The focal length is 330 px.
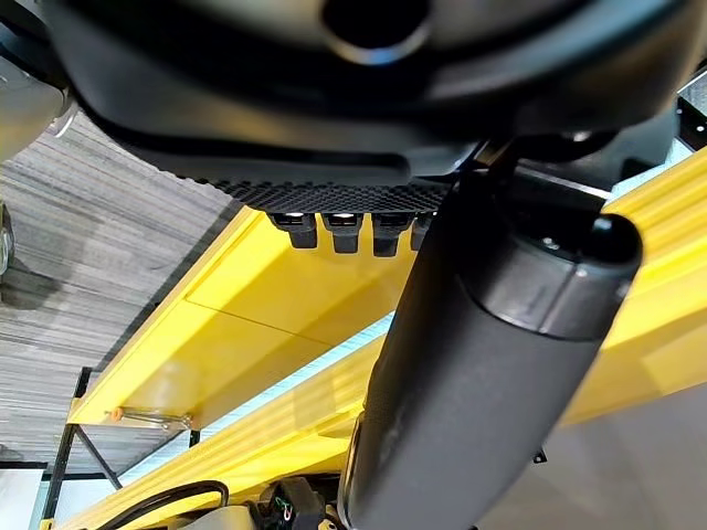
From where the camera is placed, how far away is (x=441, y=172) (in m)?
0.058

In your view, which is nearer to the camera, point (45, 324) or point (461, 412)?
point (461, 412)

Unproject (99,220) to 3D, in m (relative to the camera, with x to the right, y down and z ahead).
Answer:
(-0.586, -0.124, 0.727)

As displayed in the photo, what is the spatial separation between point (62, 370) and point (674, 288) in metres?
1.552

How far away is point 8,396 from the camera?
118.6 cm

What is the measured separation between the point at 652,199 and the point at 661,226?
0.019m

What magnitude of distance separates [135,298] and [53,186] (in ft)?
1.190

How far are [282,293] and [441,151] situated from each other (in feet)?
2.290

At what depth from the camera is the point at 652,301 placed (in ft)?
0.631

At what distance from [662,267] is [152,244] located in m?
0.918

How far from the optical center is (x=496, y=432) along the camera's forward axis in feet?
0.225

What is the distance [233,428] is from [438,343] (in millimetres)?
413

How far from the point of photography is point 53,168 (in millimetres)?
625

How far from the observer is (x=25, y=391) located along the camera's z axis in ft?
3.862

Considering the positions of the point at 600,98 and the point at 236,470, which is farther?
the point at 236,470

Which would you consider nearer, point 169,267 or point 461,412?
point 461,412

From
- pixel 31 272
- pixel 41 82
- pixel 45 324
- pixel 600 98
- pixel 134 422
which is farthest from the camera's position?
pixel 134 422

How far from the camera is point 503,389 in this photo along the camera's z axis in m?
0.063

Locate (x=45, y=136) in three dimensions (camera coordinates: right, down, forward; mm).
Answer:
(-568, -247, 579)

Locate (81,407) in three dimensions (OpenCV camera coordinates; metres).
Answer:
(-0.848, 0.386, 0.977)

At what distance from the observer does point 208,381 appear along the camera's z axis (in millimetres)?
977

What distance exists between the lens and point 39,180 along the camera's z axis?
63.7cm

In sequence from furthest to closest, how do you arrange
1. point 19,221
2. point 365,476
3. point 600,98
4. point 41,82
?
point 19,221, point 41,82, point 365,476, point 600,98
